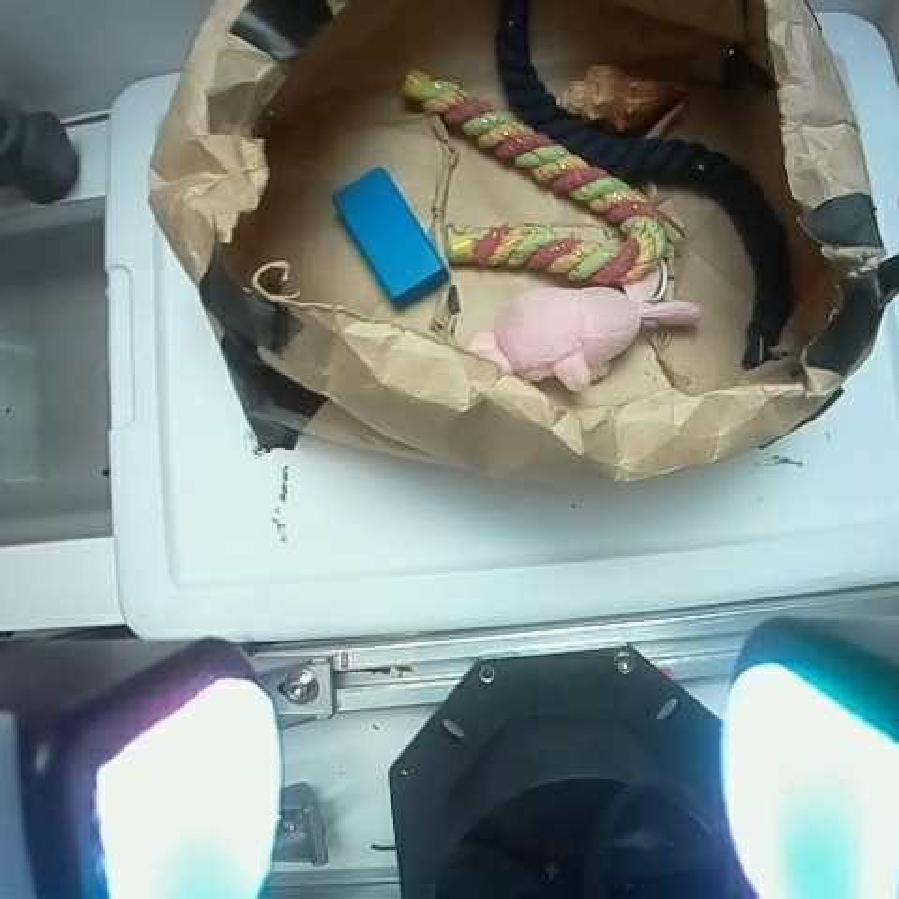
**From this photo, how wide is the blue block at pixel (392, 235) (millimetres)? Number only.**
31

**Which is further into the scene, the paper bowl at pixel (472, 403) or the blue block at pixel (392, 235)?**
blue block

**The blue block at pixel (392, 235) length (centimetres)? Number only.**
6.7

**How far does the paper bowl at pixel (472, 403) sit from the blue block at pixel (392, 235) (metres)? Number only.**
0.136

